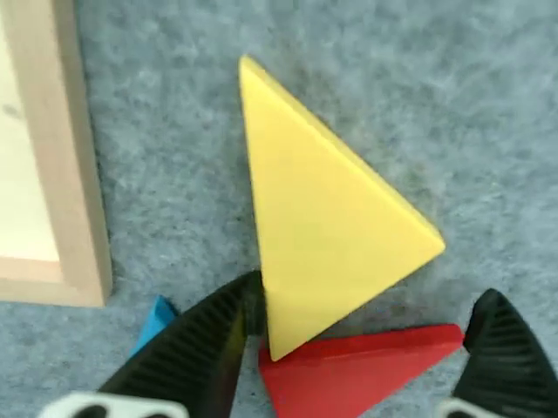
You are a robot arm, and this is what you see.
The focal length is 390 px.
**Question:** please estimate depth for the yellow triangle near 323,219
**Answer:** 93mm

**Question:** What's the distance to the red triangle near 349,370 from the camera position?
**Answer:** 131mm

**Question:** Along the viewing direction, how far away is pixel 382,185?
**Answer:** 93mm

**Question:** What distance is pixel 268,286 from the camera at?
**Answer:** 106mm

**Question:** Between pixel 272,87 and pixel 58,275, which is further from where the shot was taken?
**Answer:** Pixel 58,275

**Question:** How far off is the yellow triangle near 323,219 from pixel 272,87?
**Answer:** 32mm

